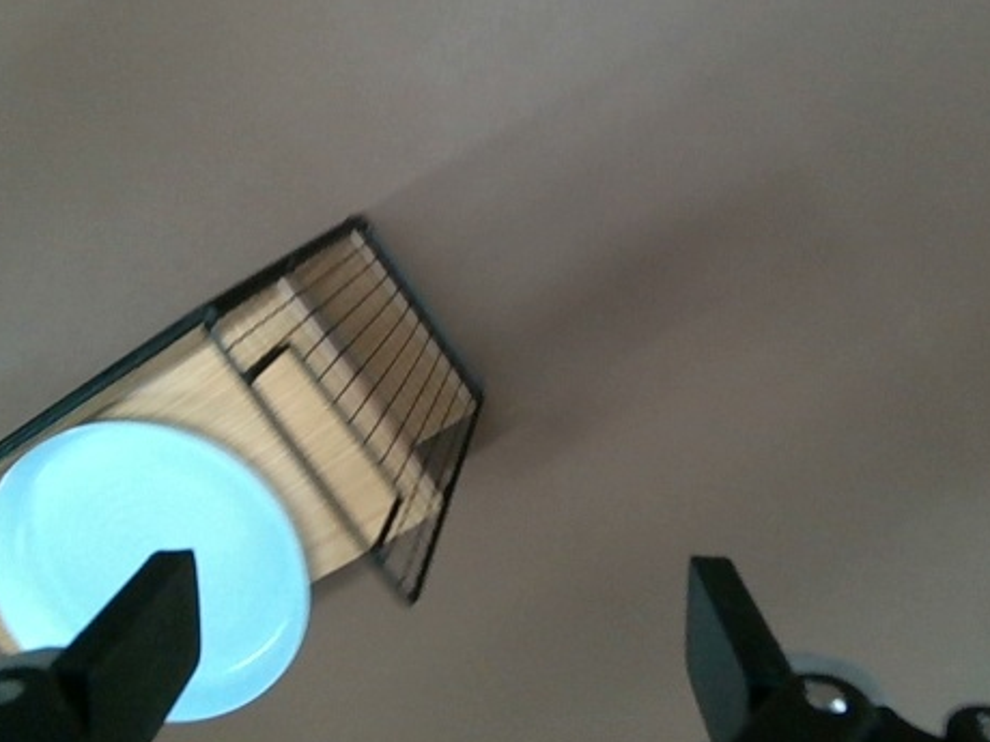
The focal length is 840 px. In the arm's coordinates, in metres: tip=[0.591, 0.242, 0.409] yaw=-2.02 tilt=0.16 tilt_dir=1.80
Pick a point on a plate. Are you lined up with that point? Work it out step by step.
Plate: at (106, 495)
Spot straight below the gripper: (559, 232)
Gap right in the image ≈ -0.228 m
Gap up in the image ≈ -0.110 m
Image right, in the arm's axes = (cos(yaw), sin(yaw)) = (cos(-2.02), sin(-2.02)) = (-0.434, -0.901)
Image up, in the arm's axes = (-sin(yaw), cos(yaw)) = (0.901, -0.434)
Move = gap right * image right + gap up * image up = -0.228 * (-0.434, -0.901) + (-0.110) * (0.901, -0.434) = (0.000, 0.253) m
Target = tip + move = (0.591, 0.242) + (0.000, 0.253) = (0.591, 0.495) m
Length of the move = sqrt(0.000^2 + 0.253^2) = 0.253 m
Lined up (within 0.02 m)? 0.253 >= 0.02, so no
